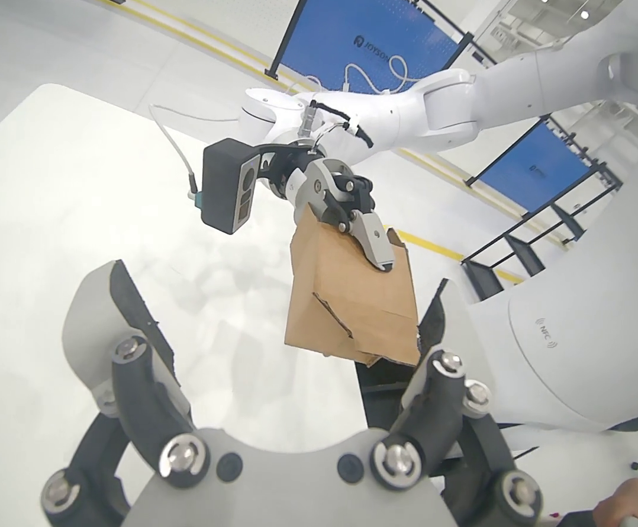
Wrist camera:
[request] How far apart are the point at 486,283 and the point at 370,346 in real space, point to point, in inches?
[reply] 98.3 inches
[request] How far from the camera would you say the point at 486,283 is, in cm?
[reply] 232.8 centimeters
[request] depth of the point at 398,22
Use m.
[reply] 2.413 meters
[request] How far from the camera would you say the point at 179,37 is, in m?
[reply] 2.178 meters
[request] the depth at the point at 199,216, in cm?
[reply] 46.7 centimeters
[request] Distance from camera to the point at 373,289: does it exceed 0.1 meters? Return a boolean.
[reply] true
